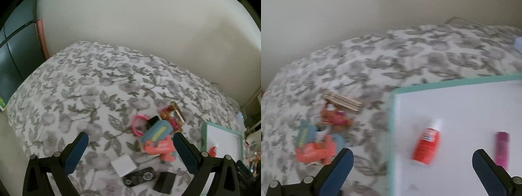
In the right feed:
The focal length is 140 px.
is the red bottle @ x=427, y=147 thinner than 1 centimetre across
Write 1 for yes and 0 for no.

0

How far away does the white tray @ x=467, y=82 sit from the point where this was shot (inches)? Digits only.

9.3

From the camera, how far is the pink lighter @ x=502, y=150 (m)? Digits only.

0.171

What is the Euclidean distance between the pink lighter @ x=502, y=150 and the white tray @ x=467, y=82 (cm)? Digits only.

12.7

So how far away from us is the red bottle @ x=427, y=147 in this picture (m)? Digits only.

0.189

